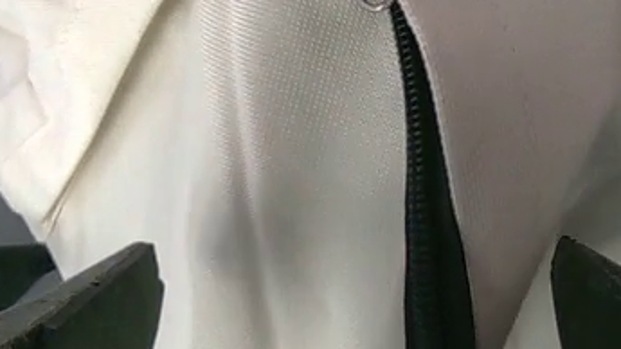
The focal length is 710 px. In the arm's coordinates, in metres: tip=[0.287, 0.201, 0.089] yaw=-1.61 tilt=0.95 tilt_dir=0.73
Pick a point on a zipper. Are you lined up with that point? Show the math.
Zipper: pixel (434, 265)
Going straight down, the gripper lands at: (358, 256)
Gap right in the image ≈ 0.026 m
Gap up in the image ≈ 0.007 m
Image right, in the arm's axes = (cos(yaw), sin(yaw)) = (cos(-1.61), sin(-1.61)) = (-0.039, -0.999)
Image up, in the arm's axes = (-sin(yaw), cos(yaw)) = (0.999, -0.039)
Move = gap right · image right + gap up · image up = 0.026 · (-0.039, -0.999) + 0.007 · (0.999, -0.039) = (0.006, -0.026) m
New position = tip + move = (0.287, 0.201) + (0.006, -0.026) = (0.293, 0.175) m
Distance to move = √(0.006² + (-0.026)²) = 0.027 m
Lined up (within 0.02 m)? 0.027 ≥ 0.02, so no
